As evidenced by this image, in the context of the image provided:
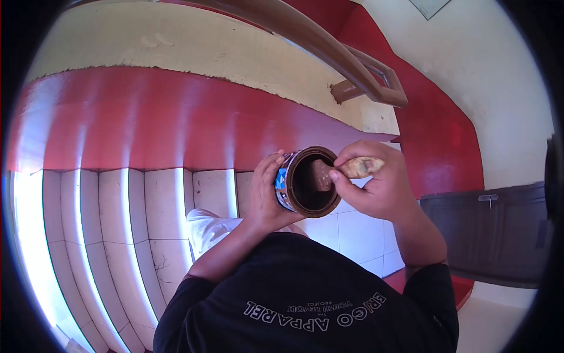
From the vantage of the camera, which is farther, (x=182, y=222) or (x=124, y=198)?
(x=182, y=222)

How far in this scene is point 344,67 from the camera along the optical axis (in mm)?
323

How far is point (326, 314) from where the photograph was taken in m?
0.179

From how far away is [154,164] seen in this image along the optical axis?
91.1 cm

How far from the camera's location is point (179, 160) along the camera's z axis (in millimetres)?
946

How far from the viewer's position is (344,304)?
0.191m

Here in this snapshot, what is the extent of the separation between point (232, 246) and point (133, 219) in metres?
0.839

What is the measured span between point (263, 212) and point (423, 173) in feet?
7.458

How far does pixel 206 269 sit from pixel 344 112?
54.3 cm

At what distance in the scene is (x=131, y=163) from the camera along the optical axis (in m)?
0.816

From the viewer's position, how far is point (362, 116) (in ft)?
1.876

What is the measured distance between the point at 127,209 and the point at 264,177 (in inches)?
37.36

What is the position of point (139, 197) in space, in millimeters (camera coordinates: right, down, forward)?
(-860, 102, 826)

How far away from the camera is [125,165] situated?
2.329ft

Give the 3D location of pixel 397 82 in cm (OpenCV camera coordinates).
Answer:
(38.1, -32.5, 44.6)

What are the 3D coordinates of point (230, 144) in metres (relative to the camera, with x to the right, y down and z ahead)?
(-0.351, -0.236, 1.153)

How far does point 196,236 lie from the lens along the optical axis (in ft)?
1.918

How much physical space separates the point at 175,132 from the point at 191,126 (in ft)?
0.320

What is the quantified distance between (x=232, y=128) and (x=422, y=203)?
2.079 meters
